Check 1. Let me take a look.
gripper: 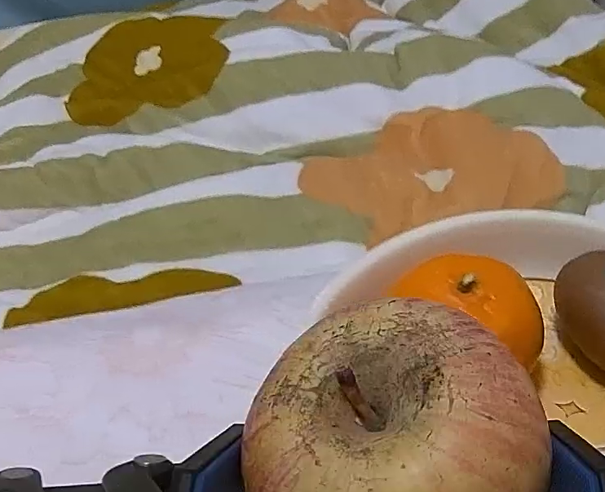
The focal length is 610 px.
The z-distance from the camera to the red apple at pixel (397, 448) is 10.7 centimetres.
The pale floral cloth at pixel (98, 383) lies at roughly 26.4 centimetres from the camera.
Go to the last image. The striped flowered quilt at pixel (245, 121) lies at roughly 73.7 centimetres from the camera.
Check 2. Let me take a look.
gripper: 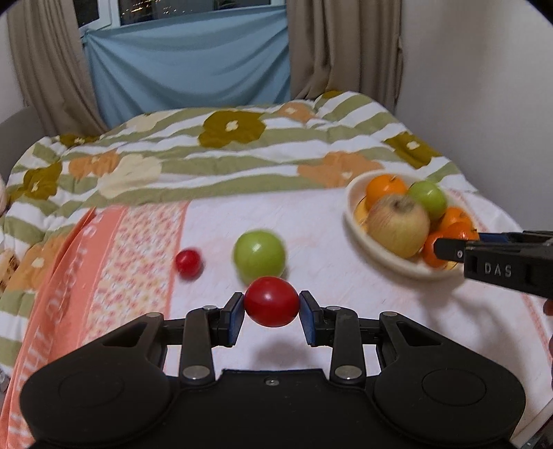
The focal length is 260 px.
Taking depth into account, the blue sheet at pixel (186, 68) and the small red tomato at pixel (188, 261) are 138.0 centimetres apart.
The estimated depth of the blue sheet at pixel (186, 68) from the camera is 115.3 centimetres.
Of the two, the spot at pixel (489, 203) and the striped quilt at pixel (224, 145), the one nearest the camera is the spot at pixel (489, 203).
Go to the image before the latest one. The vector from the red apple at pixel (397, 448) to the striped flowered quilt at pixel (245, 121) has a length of 66.4 centimetres.
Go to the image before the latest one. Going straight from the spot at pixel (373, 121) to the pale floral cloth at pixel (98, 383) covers 53.0 centimetres.
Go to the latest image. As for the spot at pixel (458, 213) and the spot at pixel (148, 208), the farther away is the spot at pixel (148, 208).
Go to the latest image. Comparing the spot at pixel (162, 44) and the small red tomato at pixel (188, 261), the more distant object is the spot at pixel (162, 44).
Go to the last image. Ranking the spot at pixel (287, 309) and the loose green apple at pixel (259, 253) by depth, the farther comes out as the loose green apple at pixel (259, 253).
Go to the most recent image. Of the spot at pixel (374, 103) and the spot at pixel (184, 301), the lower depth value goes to the spot at pixel (184, 301).
